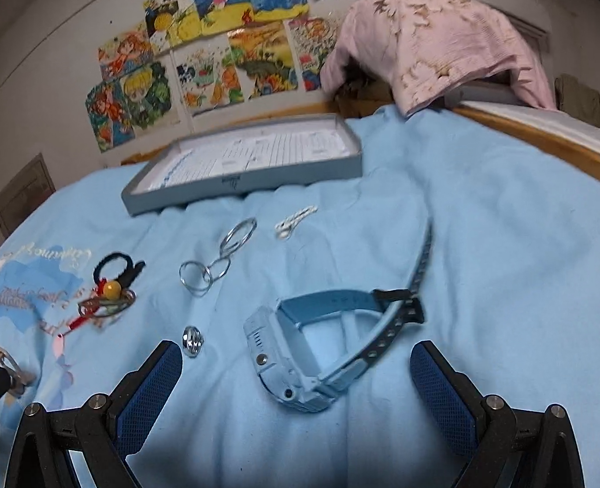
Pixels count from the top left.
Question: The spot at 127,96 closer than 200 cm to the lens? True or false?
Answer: True

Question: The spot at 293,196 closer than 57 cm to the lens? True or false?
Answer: True

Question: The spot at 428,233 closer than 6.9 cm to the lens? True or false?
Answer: False

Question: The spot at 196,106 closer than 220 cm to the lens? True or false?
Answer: True

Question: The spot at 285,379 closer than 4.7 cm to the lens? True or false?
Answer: False

